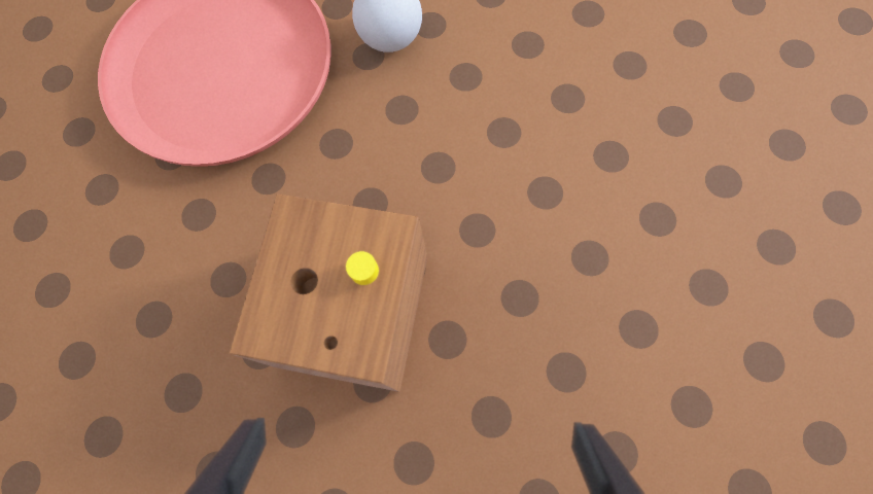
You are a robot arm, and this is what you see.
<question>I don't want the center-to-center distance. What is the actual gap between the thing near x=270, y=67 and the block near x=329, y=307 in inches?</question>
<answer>2.1</answer>
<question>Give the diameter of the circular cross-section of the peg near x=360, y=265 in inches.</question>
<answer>0.5</answer>
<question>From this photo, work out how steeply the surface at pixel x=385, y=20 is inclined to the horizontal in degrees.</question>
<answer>48</answer>
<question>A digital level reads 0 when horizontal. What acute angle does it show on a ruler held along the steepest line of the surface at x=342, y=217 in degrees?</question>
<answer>0</answer>
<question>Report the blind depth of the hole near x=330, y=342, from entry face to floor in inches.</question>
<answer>0.3</answer>
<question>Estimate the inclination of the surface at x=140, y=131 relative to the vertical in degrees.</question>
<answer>65</answer>
